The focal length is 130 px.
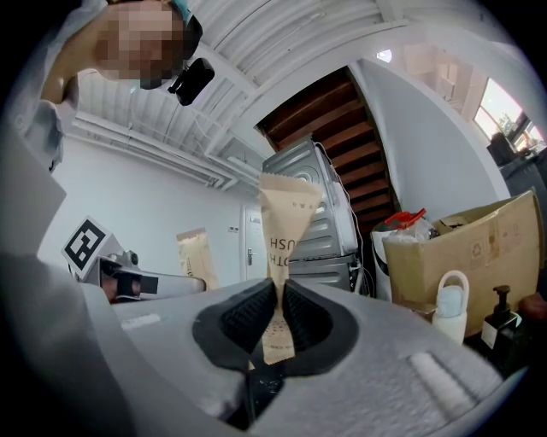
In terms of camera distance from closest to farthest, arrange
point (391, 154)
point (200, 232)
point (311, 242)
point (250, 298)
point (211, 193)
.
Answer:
1. point (250, 298)
2. point (200, 232)
3. point (311, 242)
4. point (391, 154)
5. point (211, 193)

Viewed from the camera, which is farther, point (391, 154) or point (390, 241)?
point (391, 154)

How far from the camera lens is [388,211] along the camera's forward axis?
1795mm

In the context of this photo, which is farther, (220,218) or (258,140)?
(220,218)

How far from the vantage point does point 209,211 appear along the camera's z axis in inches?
83.36

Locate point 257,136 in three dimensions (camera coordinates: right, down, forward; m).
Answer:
(-0.249, -1.020, 1.533)

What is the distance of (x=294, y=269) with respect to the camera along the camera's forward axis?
0.694 m

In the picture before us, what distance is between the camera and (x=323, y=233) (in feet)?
2.103

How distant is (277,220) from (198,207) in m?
2.292

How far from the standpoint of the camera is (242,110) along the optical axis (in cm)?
117.9

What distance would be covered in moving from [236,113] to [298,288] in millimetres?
1690

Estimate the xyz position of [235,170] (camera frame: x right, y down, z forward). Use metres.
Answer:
(-0.666, -0.708, 1.977)

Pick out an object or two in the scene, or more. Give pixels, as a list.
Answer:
- dark pump bottle [498,321]

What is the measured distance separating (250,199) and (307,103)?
7.297ft

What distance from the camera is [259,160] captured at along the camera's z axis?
7.125ft

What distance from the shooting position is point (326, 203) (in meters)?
0.665

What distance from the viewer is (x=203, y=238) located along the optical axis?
178 millimetres

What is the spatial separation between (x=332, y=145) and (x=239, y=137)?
1189 mm
